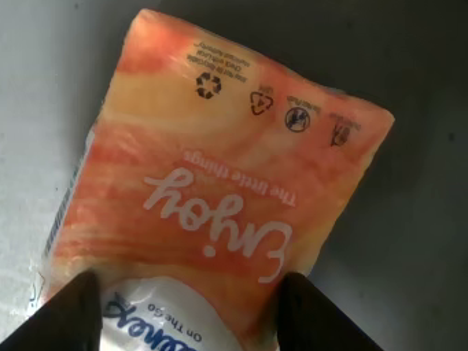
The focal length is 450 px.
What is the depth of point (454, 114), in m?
0.11
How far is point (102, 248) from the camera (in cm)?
8.4
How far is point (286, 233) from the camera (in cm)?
8.4
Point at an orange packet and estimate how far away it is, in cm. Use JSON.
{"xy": [232, 147], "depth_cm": 8.1}
